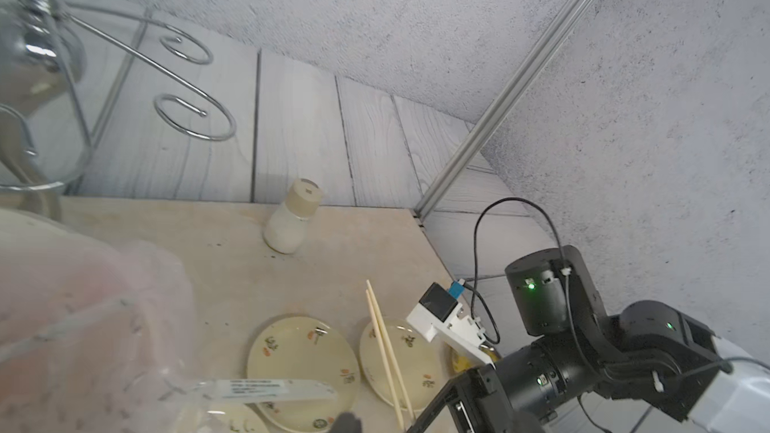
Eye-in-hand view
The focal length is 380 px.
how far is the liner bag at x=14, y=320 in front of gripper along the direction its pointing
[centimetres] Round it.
9 cm forward.
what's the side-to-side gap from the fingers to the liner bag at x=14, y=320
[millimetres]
It comes to 211 mm left.
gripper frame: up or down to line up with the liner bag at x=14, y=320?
It's down in the gripper's frame.
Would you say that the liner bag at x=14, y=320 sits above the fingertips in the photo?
Yes.
